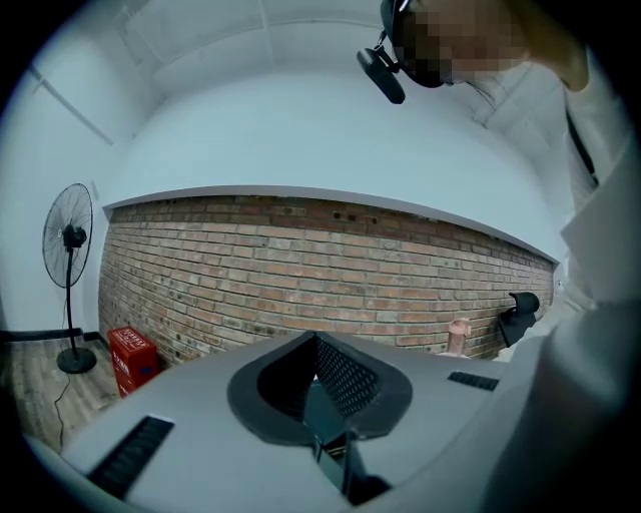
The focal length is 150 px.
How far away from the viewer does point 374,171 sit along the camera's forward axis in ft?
2.144

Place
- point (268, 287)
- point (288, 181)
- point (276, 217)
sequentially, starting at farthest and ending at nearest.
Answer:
point (276, 217), point (268, 287), point (288, 181)

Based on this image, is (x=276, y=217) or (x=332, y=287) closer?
(x=332, y=287)

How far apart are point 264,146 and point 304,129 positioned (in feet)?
0.799

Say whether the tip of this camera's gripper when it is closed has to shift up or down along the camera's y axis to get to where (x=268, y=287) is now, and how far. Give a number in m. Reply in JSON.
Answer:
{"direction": "down", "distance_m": 0.093}

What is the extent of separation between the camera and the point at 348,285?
0.706m

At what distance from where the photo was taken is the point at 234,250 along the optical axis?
728 mm

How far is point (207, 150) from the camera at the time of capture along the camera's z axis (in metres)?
0.675

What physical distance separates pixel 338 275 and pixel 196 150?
3.786ft

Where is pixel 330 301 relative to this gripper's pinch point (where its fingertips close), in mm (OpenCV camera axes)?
(36, 156, 582)

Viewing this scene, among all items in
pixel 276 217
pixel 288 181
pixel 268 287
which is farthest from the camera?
pixel 276 217

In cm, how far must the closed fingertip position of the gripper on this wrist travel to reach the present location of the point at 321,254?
62.2

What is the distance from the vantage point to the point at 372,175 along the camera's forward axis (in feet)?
2.129

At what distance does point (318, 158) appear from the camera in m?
0.660

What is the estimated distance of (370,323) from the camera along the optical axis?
0.676 metres

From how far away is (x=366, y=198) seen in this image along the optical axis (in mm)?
665

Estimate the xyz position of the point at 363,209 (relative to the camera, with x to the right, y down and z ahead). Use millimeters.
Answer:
(227, -251, 773)

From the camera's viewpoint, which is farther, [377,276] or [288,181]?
[377,276]

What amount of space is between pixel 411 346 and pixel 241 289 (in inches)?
36.30

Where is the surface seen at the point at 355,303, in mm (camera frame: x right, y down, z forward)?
(164, 221, 692)

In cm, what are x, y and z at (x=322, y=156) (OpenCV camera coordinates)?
(0.7, -49.1, 66.2)

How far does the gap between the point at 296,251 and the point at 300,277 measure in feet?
0.406

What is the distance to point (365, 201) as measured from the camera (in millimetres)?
689

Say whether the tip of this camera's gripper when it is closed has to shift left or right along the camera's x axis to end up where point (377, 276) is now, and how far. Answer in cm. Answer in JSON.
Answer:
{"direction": "right", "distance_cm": 27.1}

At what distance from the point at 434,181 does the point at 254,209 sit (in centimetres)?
99.3

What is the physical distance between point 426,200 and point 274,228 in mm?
778
